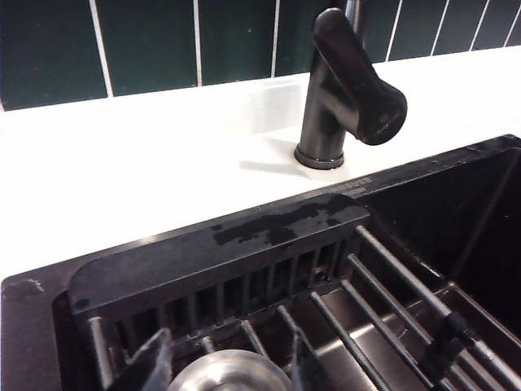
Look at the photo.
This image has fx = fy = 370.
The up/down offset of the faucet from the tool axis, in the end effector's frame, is thirteen millimetres up.
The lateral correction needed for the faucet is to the right.
